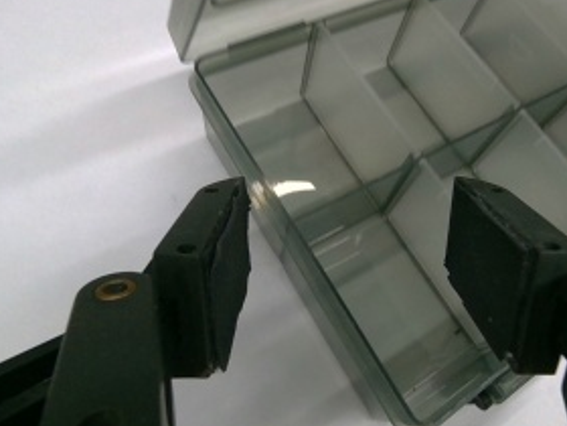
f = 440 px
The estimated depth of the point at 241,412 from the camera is 142 mm.
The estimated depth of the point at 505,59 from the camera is 203 mm.
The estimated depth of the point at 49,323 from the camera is 149 mm.
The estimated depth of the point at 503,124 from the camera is 155 mm.
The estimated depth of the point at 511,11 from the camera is 189 mm.
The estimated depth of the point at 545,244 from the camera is 72 mm.
